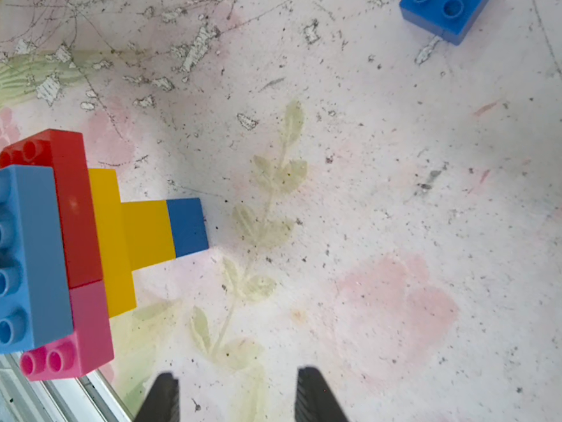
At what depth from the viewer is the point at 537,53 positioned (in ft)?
0.685

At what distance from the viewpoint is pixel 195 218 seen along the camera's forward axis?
27.1cm

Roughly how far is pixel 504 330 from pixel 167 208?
0.180m

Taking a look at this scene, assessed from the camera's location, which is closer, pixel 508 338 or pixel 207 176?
pixel 508 338

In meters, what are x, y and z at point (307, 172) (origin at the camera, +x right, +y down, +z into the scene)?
(0.014, -0.022, 0.252)

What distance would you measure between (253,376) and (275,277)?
5.8 centimetres

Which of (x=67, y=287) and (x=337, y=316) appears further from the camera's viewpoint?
(x=337, y=316)

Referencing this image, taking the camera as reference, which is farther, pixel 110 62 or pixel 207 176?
pixel 110 62

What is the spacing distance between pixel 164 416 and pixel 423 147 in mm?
187

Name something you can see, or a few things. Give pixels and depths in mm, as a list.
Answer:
- red block (82, 233): 182 mm

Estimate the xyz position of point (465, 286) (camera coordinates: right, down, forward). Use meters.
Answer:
(0.087, 0.032, 0.227)

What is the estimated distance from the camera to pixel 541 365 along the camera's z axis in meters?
0.218

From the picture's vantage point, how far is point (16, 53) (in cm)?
34.2

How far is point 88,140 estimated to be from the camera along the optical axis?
313 mm

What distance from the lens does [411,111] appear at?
9.06 inches

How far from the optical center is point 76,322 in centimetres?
16.9

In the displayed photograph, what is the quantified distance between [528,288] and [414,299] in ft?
0.163

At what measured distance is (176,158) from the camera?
0.285 m
